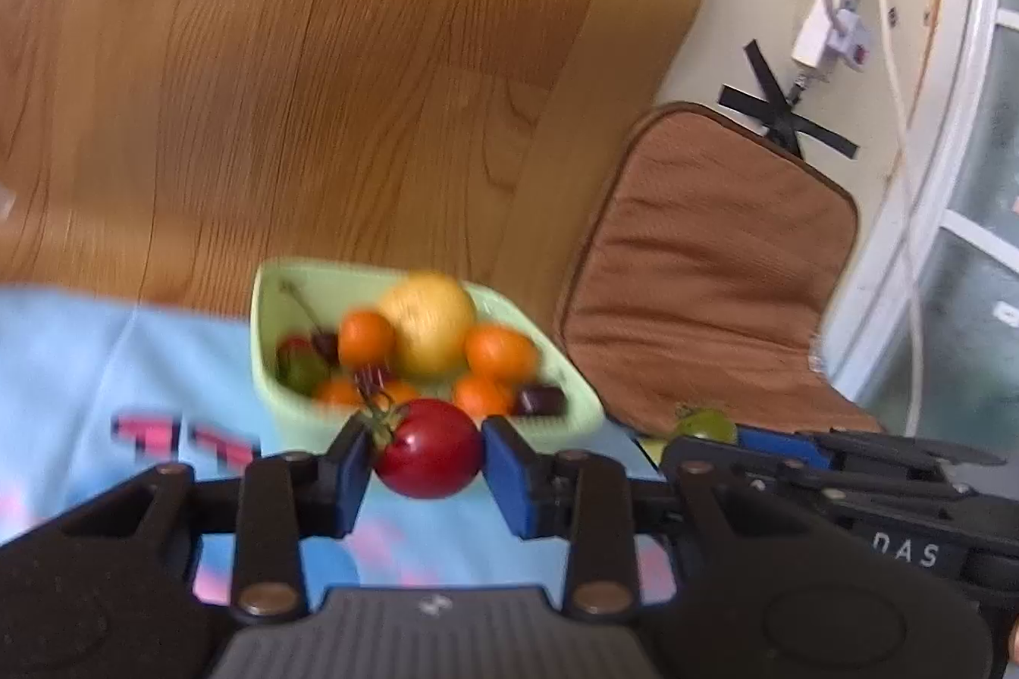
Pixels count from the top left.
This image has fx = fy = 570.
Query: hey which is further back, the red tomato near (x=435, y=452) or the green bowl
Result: The green bowl
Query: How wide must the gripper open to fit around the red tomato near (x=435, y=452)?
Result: Approx. 2.4 cm
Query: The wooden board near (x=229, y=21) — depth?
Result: Approx. 31.2 cm
